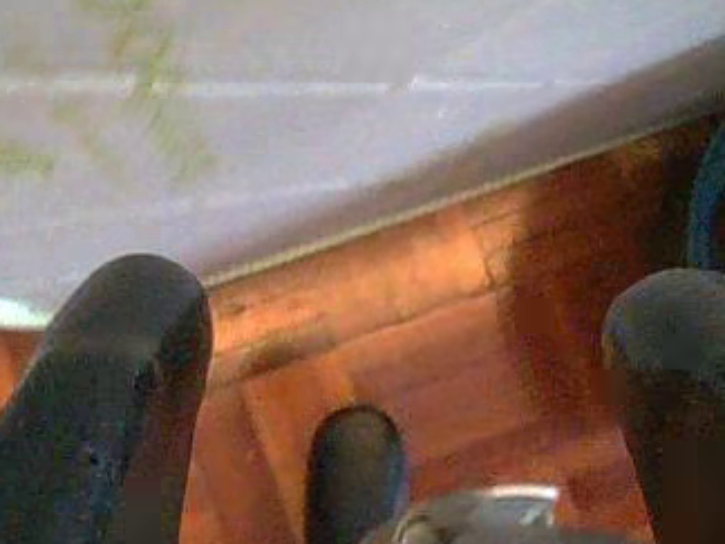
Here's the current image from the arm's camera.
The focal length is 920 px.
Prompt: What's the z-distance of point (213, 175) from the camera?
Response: 30.9 cm

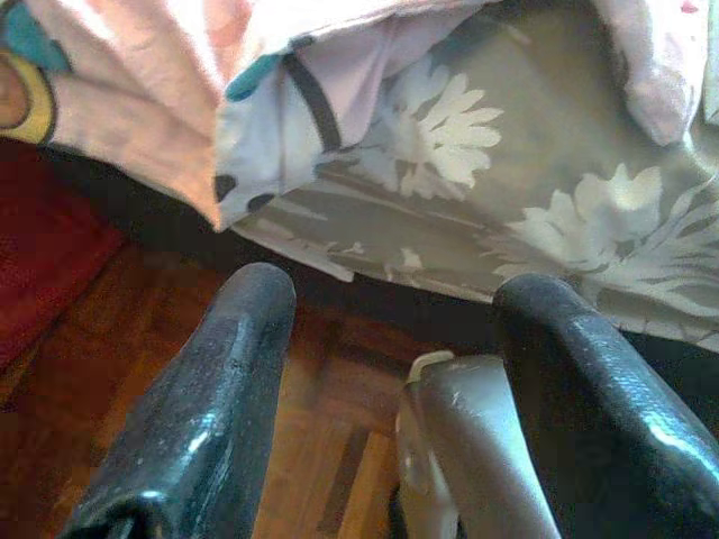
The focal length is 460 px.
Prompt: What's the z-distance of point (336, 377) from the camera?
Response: 57.6 cm

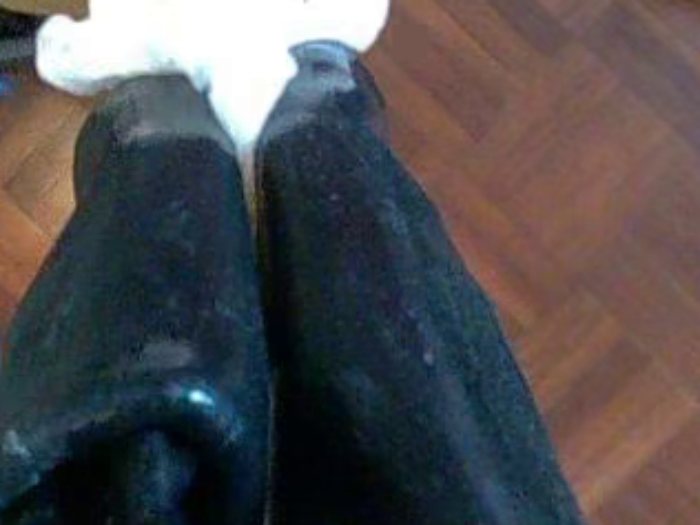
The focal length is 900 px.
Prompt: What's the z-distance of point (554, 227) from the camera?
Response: 66.3 cm

